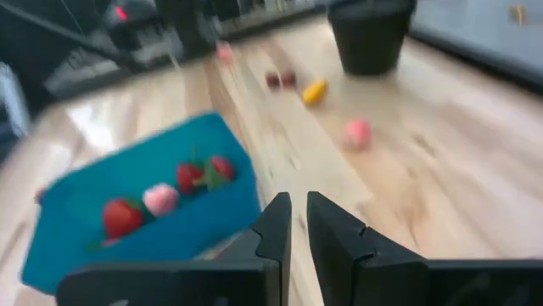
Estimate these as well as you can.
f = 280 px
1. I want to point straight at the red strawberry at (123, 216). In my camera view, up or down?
Down.
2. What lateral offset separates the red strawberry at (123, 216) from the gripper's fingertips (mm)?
158mm to the left.
